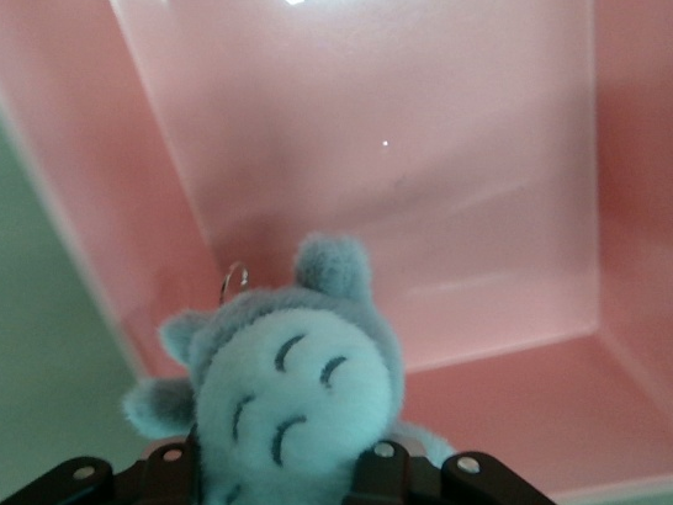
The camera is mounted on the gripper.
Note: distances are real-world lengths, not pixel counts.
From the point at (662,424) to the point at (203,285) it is 9.9 in.
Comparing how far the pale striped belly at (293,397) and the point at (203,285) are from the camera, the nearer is the pale striped belly at (293,397).
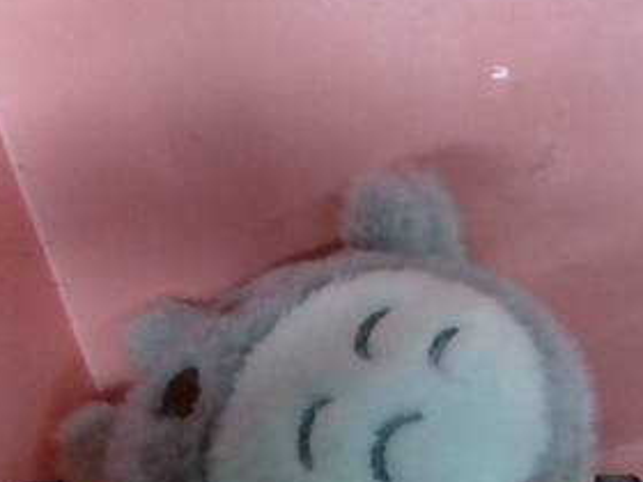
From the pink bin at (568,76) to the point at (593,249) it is 1.6 in.
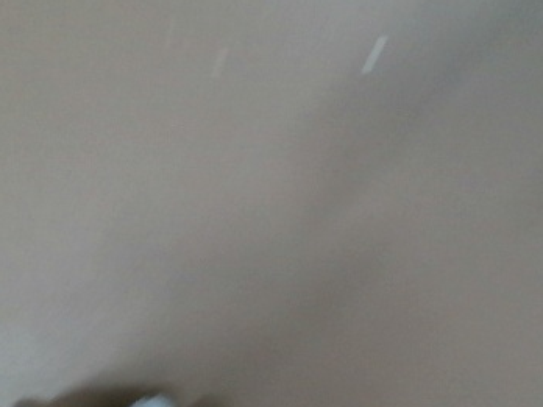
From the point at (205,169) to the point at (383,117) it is 3.3 in.
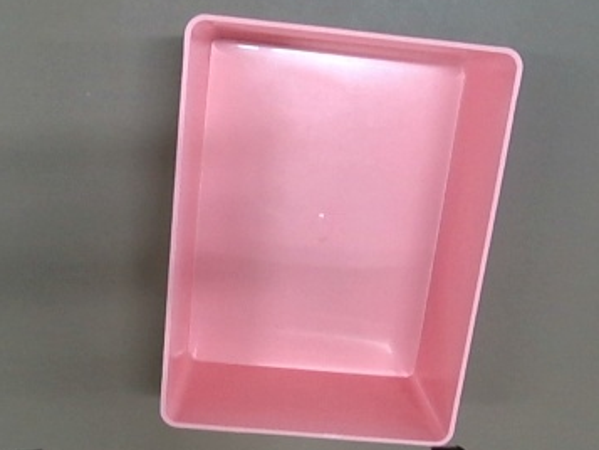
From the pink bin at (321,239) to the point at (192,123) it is 6.5 in.
